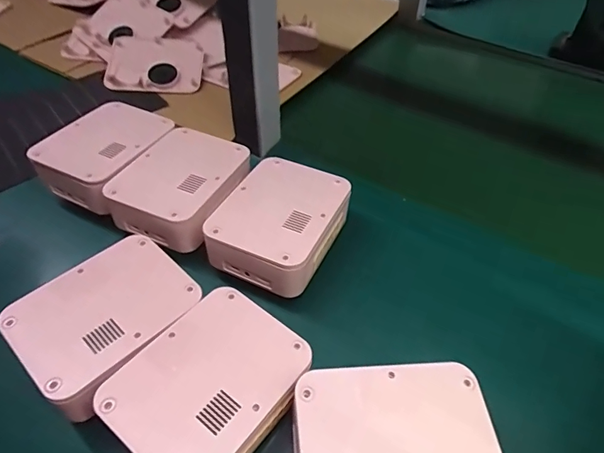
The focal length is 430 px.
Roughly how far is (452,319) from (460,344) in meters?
0.026

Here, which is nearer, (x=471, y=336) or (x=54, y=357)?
(x=54, y=357)

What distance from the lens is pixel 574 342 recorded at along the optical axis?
43.1cm

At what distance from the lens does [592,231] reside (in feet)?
1.483

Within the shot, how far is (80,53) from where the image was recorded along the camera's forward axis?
0.648m

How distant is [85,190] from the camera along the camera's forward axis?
414mm

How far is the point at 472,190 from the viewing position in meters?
0.483

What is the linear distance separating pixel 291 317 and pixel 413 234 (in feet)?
0.519

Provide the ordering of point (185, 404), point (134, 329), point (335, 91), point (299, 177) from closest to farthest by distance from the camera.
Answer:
point (185, 404) → point (134, 329) → point (299, 177) → point (335, 91)

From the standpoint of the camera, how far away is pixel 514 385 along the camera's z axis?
440 millimetres

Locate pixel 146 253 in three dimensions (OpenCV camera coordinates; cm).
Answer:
(-13.3, 2.3, 36.9)

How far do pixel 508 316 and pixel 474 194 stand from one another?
13.6cm

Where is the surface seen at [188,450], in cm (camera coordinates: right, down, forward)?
(-7.0, 13.7, 26.5)

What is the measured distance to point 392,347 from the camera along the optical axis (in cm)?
45.1

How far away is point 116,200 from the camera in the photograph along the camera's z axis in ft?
1.320

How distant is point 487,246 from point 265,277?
25.2 centimetres

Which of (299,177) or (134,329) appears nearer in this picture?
(134,329)

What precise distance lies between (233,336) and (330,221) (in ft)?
0.437

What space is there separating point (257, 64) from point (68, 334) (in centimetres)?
29.1

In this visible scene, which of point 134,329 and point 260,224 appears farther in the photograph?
point 260,224

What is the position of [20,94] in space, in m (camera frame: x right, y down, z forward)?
(-0.397, -0.187, 0.608)

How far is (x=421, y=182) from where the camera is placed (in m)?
0.481

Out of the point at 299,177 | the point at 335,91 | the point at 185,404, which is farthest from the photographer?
the point at 335,91
